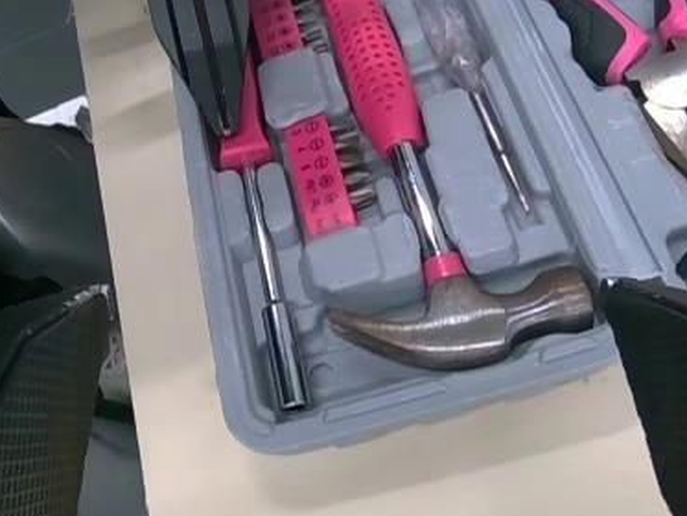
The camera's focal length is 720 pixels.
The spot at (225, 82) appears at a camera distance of 241 millimetres.
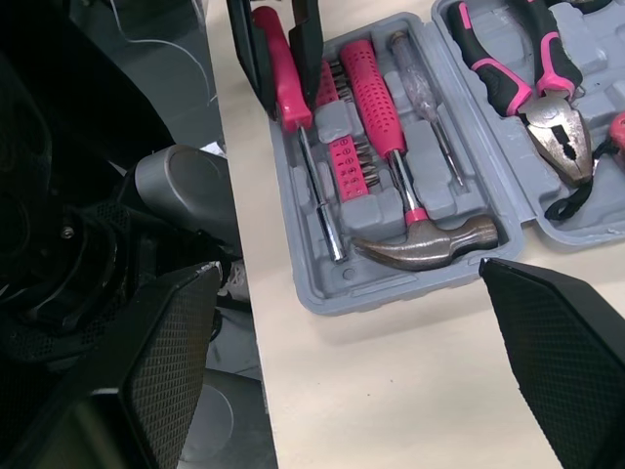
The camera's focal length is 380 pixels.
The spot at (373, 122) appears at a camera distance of 240 millimetres.
